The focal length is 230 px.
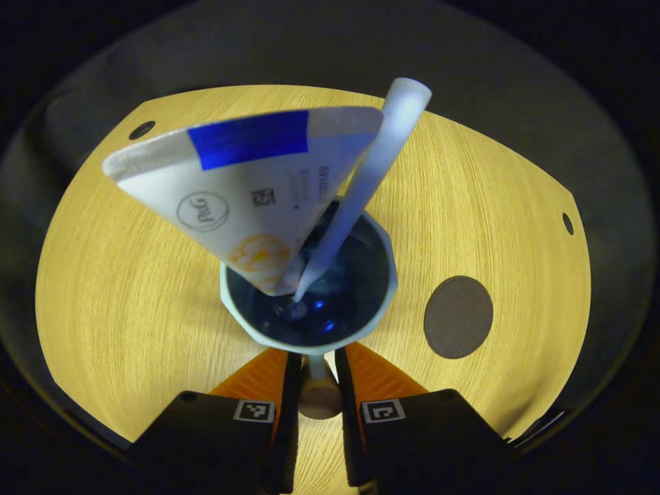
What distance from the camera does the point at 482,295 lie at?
235 millimetres

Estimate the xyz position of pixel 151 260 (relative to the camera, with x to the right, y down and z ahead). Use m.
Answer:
(-0.214, 0.016, 0.206)

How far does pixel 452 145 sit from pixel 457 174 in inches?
2.88

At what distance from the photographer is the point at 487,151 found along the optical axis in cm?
31.7

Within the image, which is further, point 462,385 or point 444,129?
point 444,129

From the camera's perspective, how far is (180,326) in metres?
0.189

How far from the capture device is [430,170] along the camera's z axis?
0.285m

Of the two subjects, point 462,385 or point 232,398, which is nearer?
point 232,398

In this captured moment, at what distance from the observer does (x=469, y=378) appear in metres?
0.202

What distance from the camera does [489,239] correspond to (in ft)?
0.862

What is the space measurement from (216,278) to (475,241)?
0.325 metres

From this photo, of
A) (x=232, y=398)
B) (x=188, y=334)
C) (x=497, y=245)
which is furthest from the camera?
(x=497, y=245)

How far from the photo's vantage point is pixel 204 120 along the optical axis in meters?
0.271

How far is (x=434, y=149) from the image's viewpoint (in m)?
0.299

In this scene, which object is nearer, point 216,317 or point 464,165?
point 216,317

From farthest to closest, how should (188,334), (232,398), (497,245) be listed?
1. (497,245)
2. (188,334)
3. (232,398)

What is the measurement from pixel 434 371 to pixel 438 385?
26mm

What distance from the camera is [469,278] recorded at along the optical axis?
0.240 m

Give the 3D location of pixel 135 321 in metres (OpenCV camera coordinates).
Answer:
(-0.238, 0.103, 0.182)

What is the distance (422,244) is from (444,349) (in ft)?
0.481

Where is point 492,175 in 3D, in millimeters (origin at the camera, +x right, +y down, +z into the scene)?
(295, -148, 304)

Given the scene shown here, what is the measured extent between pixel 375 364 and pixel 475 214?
28.2 centimetres
